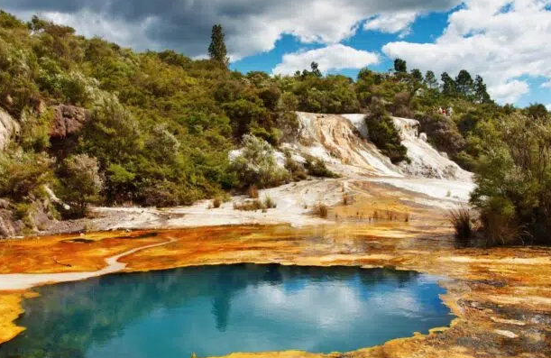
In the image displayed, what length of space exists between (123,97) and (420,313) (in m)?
29.7

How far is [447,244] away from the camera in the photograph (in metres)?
14.1

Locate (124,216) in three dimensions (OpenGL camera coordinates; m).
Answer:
(-6.52, -1.63, -18.99)

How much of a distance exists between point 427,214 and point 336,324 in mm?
15229

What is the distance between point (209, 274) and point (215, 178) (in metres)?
15.4

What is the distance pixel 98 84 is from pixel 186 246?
2073 centimetres

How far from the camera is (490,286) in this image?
916 centimetres

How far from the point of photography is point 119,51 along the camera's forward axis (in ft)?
151

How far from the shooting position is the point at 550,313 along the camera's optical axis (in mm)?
7323

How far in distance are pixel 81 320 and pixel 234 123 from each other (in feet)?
93.2

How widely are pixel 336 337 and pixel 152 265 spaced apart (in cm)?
606

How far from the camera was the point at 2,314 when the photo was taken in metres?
7.64

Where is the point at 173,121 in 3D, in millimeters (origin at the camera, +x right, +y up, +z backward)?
(-7439, 4214, -31916)

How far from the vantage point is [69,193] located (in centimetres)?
1812

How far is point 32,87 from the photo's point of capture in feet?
69.8

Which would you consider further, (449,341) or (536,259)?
(536,259)

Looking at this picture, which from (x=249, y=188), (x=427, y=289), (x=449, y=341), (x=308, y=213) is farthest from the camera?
(x=249, y=188)

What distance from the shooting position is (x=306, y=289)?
9.68 m

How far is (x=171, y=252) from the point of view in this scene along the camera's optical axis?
12.9 metres

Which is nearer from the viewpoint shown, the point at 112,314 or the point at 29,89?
the point at 112,314

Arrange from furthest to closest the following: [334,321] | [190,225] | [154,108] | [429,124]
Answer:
1. [429,124]
2. [154,108]
3. [190,225]
4. [334,321]

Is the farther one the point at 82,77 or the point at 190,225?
the point at 82,77

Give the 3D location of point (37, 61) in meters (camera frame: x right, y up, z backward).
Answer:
(-14.57, 7.17, -26.26)
